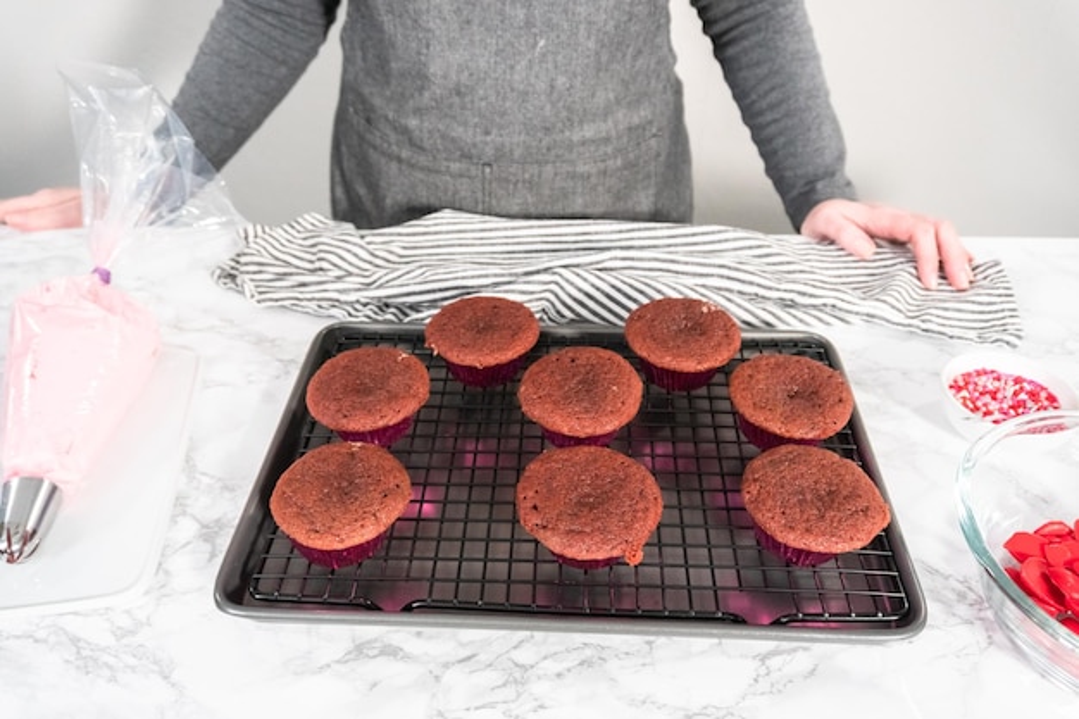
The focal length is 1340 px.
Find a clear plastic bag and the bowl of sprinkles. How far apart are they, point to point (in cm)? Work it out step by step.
Clear plastic bag: at (137, 161), depth ≈ 78.2 cm
Bowl of sprinkles: at (1000, 390), depth ≈ 76.4 cm
Gap across the image ≈ 51.5 cm
Depth gap = 78.2 − 76.4 = 1.8 cm
Total distance = √(gap across the image² + depth gap²) = √(51.5² + 1.8²) = 51.5 cm
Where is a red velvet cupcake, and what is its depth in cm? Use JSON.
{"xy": [810, 504], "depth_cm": 66.4}
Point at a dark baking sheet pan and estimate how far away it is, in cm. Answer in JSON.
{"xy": [516, 571], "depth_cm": 66.8}
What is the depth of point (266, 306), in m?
0.85
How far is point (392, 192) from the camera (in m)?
0.94
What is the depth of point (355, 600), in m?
0.64
